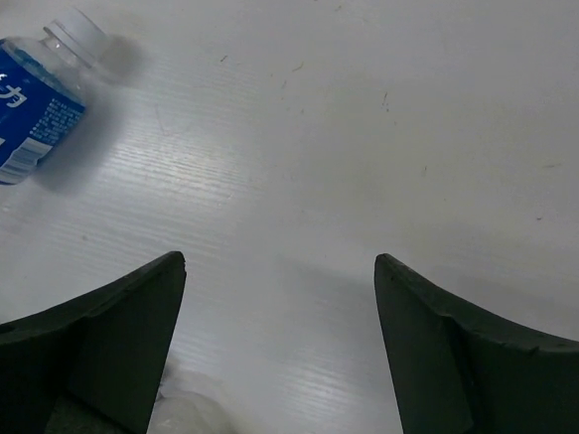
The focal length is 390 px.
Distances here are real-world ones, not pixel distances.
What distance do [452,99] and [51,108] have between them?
10.17 inches

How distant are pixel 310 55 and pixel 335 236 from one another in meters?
0.127

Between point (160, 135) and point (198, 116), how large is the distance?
0.030 metres

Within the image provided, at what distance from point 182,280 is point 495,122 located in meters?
0.232

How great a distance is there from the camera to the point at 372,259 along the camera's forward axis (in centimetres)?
26.8

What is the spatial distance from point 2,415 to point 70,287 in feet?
0.797

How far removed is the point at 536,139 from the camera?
262 millimetres

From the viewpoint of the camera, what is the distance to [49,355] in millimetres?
69

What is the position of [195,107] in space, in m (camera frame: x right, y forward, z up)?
(-0.066, 0.272, 0.076)

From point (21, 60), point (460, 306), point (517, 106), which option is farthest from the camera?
point (517, 106)

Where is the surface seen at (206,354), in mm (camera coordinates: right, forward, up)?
(-58, 274, -96)

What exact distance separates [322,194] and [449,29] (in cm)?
14.4

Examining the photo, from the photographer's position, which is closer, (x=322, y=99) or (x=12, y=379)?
(x=12, y=379)

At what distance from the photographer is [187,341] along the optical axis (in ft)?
0.899

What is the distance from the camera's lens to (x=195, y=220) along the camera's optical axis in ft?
0.895

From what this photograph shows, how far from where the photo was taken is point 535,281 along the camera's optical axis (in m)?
0.263

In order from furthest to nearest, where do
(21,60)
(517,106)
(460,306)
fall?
(517,106)
(21,60)
(460,306)

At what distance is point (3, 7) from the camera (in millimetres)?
277

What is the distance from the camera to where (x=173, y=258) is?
138mm

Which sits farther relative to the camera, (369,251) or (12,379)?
(369,251)

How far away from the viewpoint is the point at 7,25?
0.277 meters

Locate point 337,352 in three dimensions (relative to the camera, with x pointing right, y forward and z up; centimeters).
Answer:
(3.3, 27.0, -9.3)

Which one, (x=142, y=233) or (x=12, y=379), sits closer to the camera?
(x=12, y=379)
